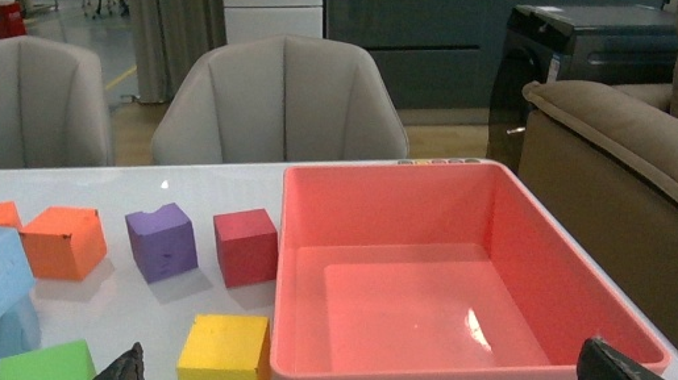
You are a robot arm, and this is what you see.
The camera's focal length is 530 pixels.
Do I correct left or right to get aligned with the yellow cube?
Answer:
left
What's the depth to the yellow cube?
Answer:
381 mm
